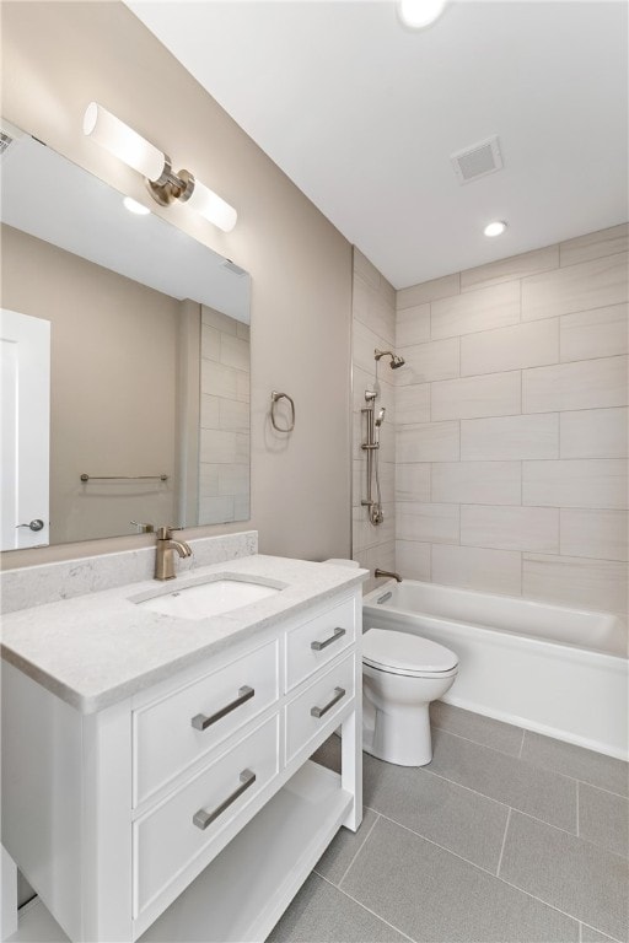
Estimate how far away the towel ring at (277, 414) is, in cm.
187.6
